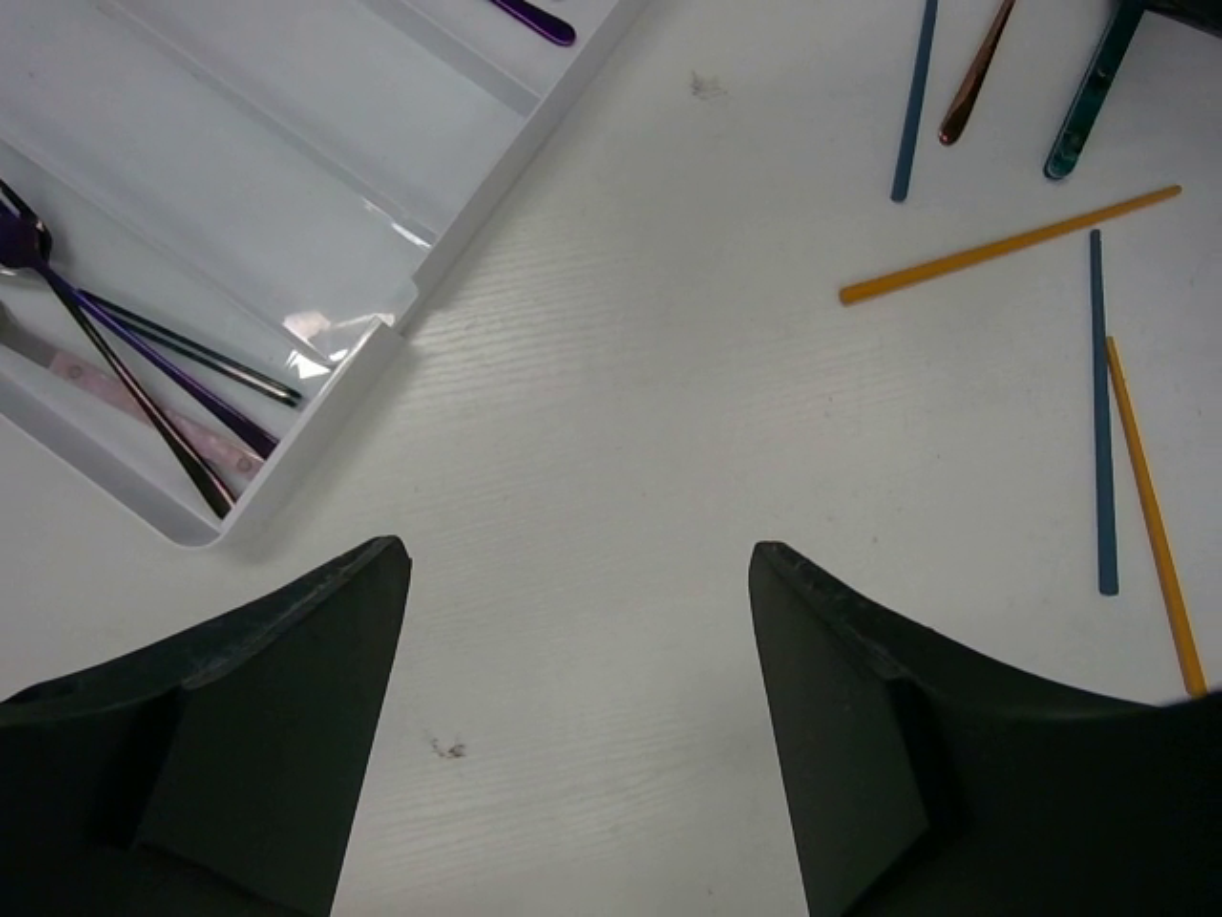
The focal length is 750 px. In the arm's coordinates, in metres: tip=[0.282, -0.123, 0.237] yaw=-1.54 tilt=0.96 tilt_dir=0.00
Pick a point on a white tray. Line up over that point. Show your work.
White tray: at (478, 211)
Going straight down, the gripper lands at: (569, 537)
Error right in the picture: about -0.044 m
Error up in the picture: about 0.152 m
Picture right, in the arm's axes = (cos(yaw), sin(yaw)) = (cos(-1.54), sin(-1.54)) = (0.031, -1.000)
Picture up, in the arm's axes = (-sin(yaw), cos(yaw)) = (1.000, 0.031)
Move = error right * picture right + error up * picture up = -0.044 * (0.031, -1.000) + 0.152 * (1.000, 0.031) = (0.151, 0.049) m
Target = tip + move = (0.282, -0.123) + (0.151, 0.049) = (0.433, -0.074) m
Distance to move = sqrt(0.151^2 + 0.049^2) = 0.159 m
Lined up to begin with (within 0.02 m)? 0.159 >= 0.02, so no
